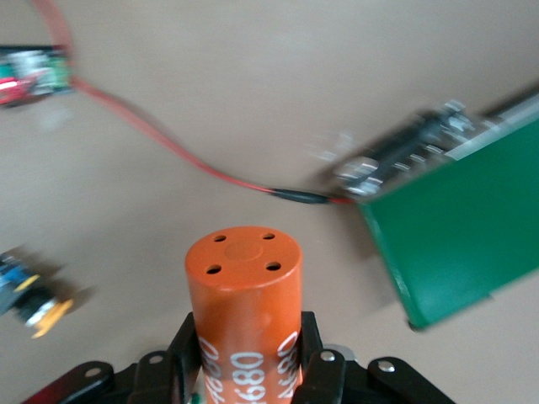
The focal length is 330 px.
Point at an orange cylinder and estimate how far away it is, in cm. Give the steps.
Pixel: (244, 269)
Endpoints: (194, 315), (300, 315)
Apparent span = 300 - 194 = 106 px
True span ≈ 4.0 cm
Distance = focal length · true span / apparent span = 330 · 4.0 / 106 = 12.5 cm
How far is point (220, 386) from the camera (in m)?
0.127
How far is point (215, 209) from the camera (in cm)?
31.5
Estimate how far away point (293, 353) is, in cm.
12.9
